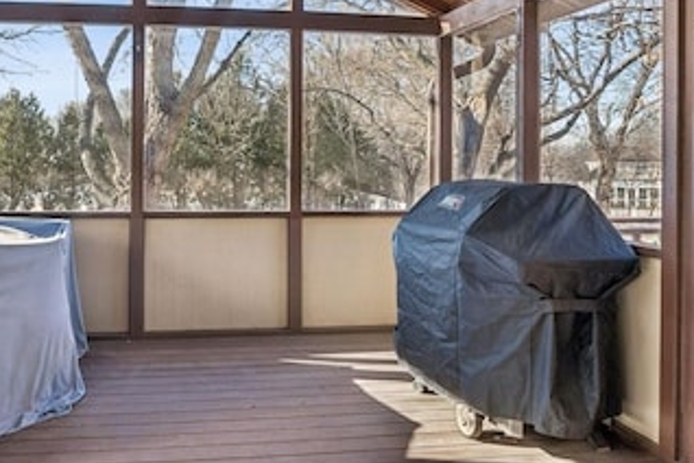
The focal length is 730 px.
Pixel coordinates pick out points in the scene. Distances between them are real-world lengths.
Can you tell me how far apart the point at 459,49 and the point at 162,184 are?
269 centimetres

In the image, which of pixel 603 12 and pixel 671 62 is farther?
pixel 603 12

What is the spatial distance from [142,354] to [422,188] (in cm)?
274

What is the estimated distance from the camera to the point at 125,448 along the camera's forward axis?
3.48 metres

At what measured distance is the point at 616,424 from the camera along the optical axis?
162 inches

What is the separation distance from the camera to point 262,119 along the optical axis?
5.96 m

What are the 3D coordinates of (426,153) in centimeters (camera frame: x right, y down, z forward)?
(66, -67, 642)

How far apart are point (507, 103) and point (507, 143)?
0.97ft

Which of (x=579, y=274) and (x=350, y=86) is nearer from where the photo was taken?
(x=579, y=274)

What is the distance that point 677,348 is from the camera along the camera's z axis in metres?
3.67

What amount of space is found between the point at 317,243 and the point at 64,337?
248 centimetres

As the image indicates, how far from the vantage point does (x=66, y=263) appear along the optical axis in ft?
14.7

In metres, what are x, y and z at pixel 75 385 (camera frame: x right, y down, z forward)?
(-1.62, 0.92, 4.22)

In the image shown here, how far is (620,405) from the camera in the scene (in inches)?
155

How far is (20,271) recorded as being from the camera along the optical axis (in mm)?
3529

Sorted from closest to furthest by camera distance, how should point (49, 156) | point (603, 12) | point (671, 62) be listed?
point (671, 62) → point (603, 12) → point (49, 156)

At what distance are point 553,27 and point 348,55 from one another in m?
1.86

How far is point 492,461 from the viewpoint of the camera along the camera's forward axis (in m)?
3.62

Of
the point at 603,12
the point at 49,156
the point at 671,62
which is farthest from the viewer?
the point at 49,156

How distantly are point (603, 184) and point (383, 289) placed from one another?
234 cm

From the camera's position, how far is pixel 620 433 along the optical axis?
13.4 feet

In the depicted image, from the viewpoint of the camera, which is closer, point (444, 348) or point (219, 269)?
point (444, 348)

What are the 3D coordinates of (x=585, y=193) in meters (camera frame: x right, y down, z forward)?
(1.22, -0.21, 4.03)
